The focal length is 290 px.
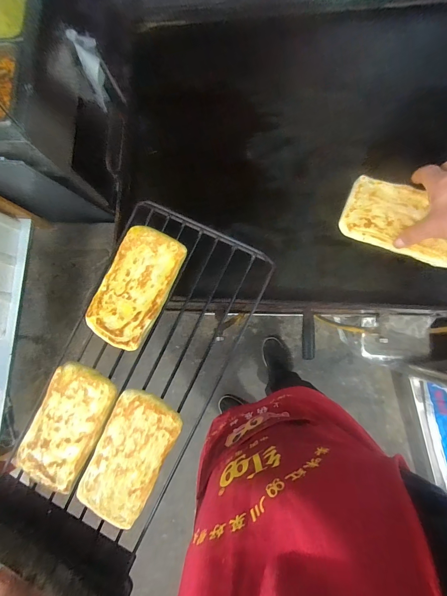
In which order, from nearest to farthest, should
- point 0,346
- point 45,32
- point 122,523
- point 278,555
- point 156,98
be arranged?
1. point 278,555
2. point 122,523
3. point 156,98
4. point 45,32
5. point 0,346

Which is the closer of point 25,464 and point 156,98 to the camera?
point 25,464

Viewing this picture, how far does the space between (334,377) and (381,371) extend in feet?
0.756

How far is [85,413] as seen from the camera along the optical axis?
16.40 inches

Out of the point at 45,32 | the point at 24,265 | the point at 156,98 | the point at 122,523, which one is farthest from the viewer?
the point at 24,265

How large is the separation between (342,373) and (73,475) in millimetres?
1112

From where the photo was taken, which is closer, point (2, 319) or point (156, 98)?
point (156, 98)

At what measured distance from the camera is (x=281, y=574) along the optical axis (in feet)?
0.797

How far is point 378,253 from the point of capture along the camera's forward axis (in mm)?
432

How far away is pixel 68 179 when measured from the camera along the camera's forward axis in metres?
1.107

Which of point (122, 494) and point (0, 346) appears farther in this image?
point (0, 346)

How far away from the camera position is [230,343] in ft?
4.193

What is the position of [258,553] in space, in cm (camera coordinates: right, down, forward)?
(3.3, 24.2, 27.6)

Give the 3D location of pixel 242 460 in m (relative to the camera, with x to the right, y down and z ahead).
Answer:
(0.027, 0.234, 0.417)

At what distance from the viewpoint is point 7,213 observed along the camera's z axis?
4.017 feet

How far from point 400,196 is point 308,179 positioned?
13.4 centimetres

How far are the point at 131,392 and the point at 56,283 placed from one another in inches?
50.93

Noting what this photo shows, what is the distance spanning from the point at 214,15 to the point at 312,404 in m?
0.745

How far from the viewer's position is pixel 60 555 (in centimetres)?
37.8

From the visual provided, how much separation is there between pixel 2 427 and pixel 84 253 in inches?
35.71

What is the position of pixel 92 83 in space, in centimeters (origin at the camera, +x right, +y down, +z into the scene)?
(-51.0, -83.2, 112.7)

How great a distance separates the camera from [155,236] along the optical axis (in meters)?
0.427

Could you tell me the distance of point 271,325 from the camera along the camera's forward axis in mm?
1298
